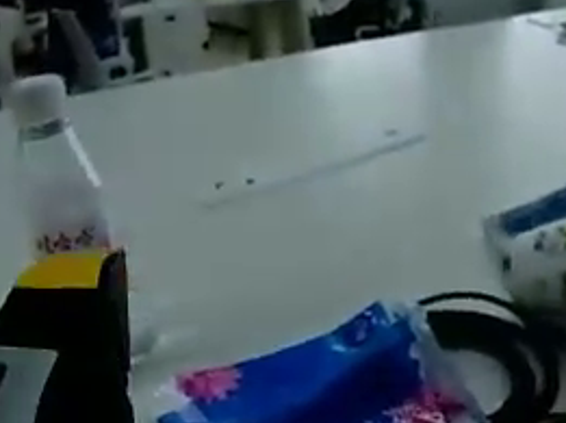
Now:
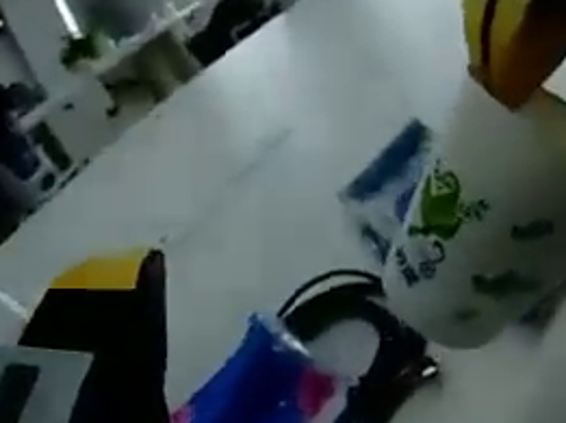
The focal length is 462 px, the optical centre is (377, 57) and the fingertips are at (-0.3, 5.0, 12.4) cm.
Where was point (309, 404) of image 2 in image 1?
out of view
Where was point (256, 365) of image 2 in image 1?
[382, 362]
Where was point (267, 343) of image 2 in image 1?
[407, 337]
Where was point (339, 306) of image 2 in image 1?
[471, 333]
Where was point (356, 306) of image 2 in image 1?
[492, 341]
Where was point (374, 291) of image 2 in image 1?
[510, 330]
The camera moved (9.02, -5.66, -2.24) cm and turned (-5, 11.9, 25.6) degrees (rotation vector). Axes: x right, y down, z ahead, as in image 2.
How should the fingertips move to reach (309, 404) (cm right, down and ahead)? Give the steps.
Match in image 1: out of view, so can't triangulate
Depth by eye: about 20.2 cm
Right of the camera: about -3.8 cm
Down from the camera: about 19.3 cm
Offset = (right, down, depth) - fingertips = (-3.8, 19.3, 20.2) - (-0.3, 5.0, 12.4) = (-3.5, 14.3, 7.8) cm
Between the fingers? no
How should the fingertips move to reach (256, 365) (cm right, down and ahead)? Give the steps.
Match in image 1: (382, 362)
Lens distortion: too large to triangulate
Depth by eye: about 21.1 cm
Right of the camera: about -6.8 cm
Down from the camera: about 17.3 cm
Offset = (right, down, depth) - fingertips = (-6.8, 17.3, 21.1) - (-0.3, 5.0, 12.4) = (-6.5, 12.3, 8.7) cm
Between the fingers? no
